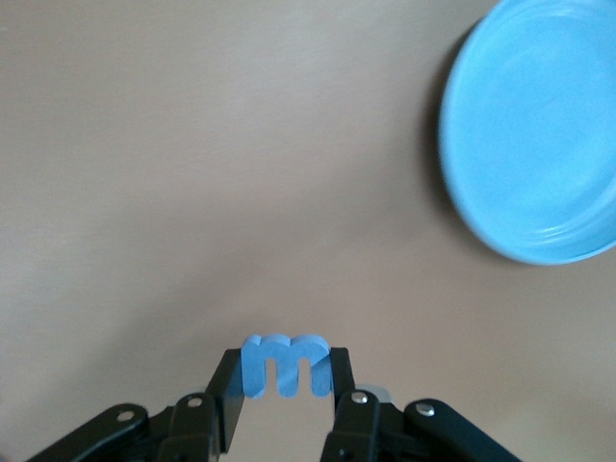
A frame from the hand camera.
Operator: Depth estimate for the spot at pixel (x=240, y=255), please. Give it in centimeters. Round it. Return JSON.
Robot: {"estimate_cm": 26}
Operator: Distance, the blue plate near (x=538, y=143) to the spot at pixel (x=240, y=255) (centimeters)? Round it. Return JSON.
Robot: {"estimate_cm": 23}
Operator: Work out how far the blue plate near (x=538, y=143) is from the camera's viewpoint. Give it in centimeters. Round it. Return JSON.
Robot: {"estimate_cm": 28}
